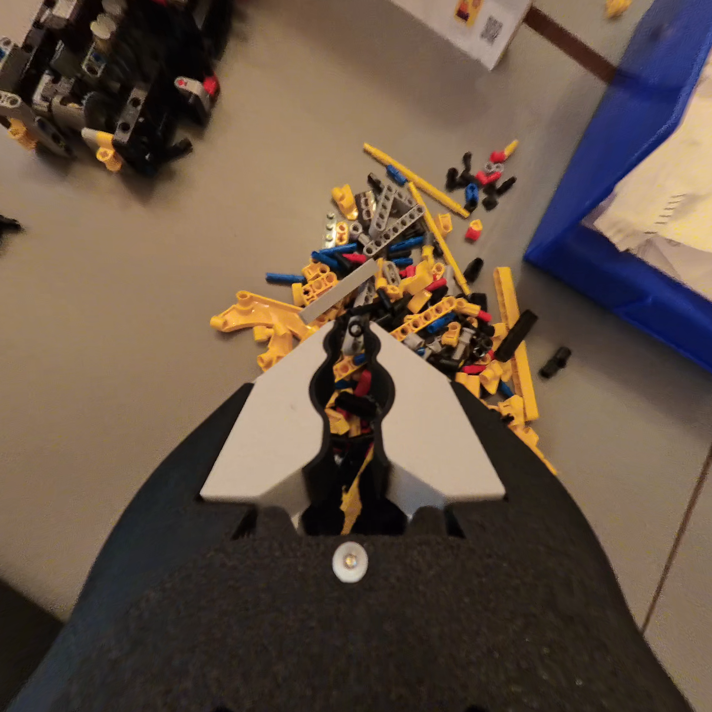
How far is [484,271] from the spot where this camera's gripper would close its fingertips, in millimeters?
114

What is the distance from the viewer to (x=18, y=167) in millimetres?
179

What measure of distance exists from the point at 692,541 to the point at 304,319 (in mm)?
291

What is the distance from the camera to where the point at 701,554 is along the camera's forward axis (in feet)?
0.647

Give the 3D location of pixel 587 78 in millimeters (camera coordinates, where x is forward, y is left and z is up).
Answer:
(242, -187, 225)

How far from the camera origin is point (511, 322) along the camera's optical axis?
0.197 m

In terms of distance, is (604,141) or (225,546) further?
(604,141)

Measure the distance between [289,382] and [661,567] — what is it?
0.272 meters

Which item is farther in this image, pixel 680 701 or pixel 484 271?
pixel 484 271

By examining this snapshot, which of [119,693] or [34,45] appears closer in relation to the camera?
[119,693]

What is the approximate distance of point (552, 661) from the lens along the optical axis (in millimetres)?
40

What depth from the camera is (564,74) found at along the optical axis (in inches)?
9.44

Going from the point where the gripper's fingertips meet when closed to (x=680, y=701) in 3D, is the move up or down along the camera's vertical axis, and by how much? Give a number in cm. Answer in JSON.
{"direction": "down", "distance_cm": 6.1}

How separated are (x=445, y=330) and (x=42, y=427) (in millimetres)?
229

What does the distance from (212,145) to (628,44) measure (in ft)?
1.156

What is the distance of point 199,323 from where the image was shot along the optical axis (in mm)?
180

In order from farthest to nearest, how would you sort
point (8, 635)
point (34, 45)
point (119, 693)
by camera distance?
point (34, 45)
point (8, 635)
point (119, 693)

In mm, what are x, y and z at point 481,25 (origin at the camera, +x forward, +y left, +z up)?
(215, -91, 238)

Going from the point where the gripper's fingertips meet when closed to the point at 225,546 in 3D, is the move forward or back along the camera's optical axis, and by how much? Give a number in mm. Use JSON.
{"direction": "back", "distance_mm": 101}

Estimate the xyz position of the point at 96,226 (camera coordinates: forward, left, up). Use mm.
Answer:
(180, 156, 78)

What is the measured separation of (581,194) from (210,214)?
21.7cm

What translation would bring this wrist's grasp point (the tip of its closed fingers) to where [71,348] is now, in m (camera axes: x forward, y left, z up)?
(0.017, 0.160, -0.011)

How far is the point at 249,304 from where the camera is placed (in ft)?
0.580

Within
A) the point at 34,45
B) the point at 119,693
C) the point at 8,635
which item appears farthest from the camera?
the point at 34,45

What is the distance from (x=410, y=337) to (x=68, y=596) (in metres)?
0.221

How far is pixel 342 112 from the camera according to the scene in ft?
0.692

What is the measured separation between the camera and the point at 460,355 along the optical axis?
0.585 ft
